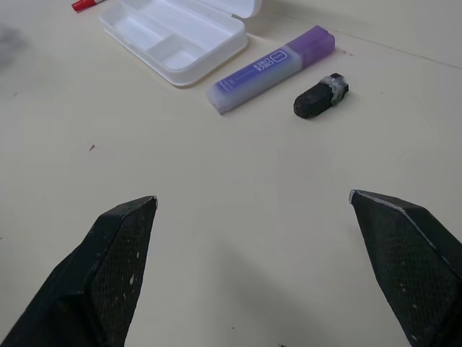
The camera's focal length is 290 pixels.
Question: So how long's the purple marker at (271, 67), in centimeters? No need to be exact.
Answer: 11 cm or so.

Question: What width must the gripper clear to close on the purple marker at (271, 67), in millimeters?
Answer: 24 mm, roughly.

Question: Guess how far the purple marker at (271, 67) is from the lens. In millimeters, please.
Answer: 226 mm from the camera.

